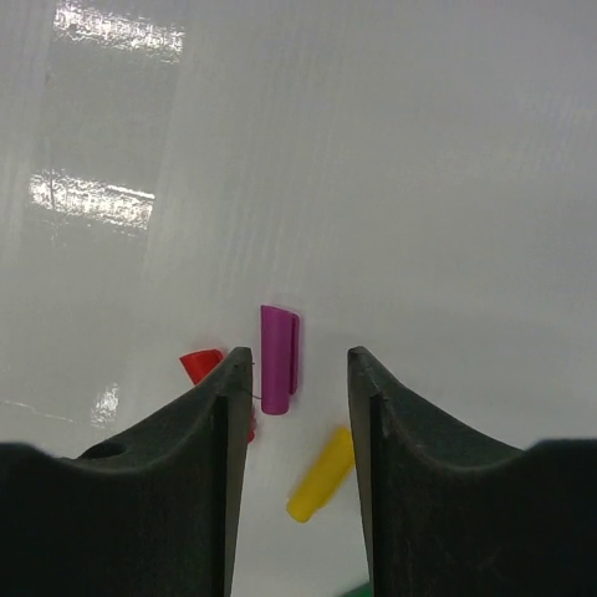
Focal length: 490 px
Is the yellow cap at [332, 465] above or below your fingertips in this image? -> Below
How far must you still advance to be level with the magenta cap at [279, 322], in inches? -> 1.1
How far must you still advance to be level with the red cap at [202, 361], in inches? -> 0.7
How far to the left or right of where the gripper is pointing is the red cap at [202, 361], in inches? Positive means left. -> 1.5
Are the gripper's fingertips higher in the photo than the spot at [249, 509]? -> Yes
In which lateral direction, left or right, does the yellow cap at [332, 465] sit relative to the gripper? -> right
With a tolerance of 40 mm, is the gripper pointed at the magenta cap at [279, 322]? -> Yes
